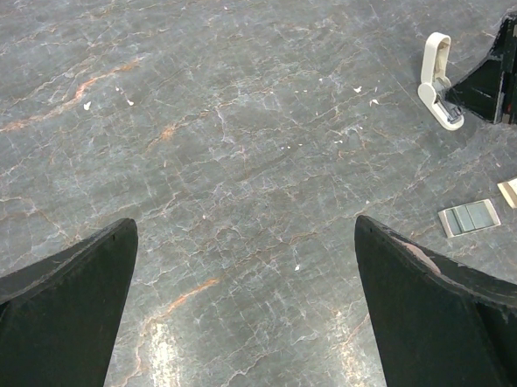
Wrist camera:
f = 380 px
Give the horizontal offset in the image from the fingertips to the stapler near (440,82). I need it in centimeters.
I'd say 22.8cm right.
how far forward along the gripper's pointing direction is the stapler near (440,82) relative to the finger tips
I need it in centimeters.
About 28.5cm, forward only.
